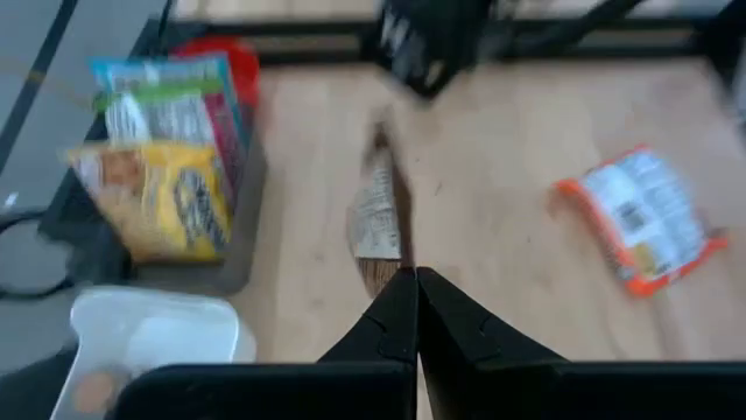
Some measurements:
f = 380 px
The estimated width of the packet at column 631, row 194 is 10.4 cm.
